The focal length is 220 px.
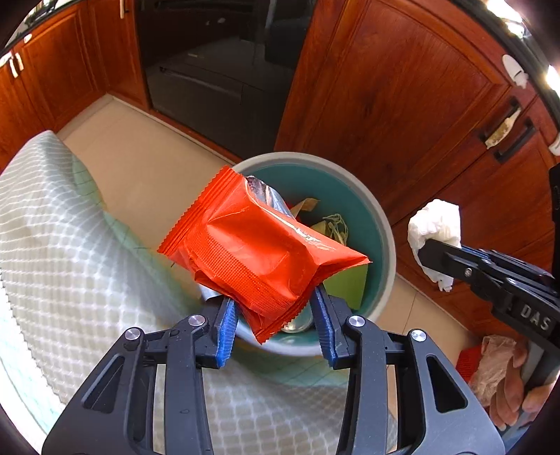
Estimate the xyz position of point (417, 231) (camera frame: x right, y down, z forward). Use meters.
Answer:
(0.085, 0.002, 0.107)

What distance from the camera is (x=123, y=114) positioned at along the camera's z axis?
0.777 metres

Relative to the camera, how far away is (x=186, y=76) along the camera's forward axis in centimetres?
46.7

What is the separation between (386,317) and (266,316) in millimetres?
710

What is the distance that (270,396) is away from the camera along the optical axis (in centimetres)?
12.1

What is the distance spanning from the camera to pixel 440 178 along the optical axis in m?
0.315

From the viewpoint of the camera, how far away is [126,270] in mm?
151

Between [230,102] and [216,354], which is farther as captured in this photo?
[230,102]

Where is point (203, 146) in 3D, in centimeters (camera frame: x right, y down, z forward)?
(-26.9, -31.0, 75.0)

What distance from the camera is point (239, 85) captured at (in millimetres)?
417

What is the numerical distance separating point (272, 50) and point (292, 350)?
46.7cm

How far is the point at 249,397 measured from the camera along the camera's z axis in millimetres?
109

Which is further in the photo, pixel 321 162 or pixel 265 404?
pixel 321 162

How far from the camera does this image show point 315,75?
0.311m

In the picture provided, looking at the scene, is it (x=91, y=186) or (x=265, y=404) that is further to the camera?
(x=91, y=186)

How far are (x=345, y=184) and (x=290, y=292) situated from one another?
22.0 cm

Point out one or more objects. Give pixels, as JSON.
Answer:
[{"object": "cloth-covered tabletop", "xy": [70, 245]}]

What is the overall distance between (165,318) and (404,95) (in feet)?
1.376
